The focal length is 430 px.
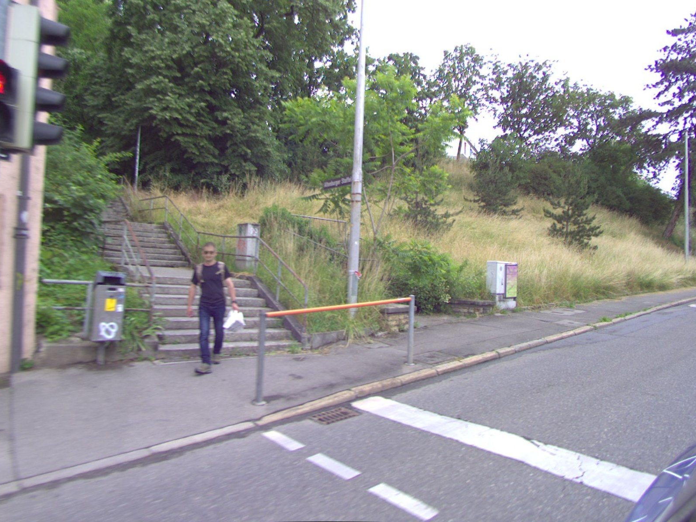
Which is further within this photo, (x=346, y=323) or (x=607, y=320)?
(x=607, y=320)

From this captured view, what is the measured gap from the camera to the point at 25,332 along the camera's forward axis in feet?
16.7

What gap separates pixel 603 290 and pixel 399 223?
7.96 m

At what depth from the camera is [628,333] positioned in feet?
30.5

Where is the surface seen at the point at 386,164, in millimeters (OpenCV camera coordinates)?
(892, -2213, 10284)

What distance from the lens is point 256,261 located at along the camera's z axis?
398 inches

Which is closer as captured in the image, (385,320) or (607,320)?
(385,320)

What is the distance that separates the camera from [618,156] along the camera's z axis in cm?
4420

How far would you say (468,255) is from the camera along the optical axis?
13.2 meters

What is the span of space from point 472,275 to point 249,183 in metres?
11.6

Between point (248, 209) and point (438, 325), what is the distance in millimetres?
10852

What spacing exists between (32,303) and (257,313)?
3.61 metres

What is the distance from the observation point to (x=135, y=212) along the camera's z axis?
16291 mm

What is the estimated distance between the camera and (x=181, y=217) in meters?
12.8

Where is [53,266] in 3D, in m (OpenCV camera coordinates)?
(-4.65, 0.08, 6.62)

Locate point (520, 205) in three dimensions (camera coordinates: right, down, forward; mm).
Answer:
(11841, -3674, 30160)

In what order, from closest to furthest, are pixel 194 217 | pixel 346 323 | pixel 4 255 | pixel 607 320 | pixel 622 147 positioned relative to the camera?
pixel 4 255, pixel 346 323, pixel 607 320, pixel 194 217, pixel 622 147

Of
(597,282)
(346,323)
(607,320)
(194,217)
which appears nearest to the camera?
(346,323)

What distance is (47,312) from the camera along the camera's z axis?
548 cm

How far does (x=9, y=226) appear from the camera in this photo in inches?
197

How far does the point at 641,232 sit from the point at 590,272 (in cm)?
2320

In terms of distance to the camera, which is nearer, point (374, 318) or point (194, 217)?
point (374, 318)

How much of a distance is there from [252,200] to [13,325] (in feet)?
46.2
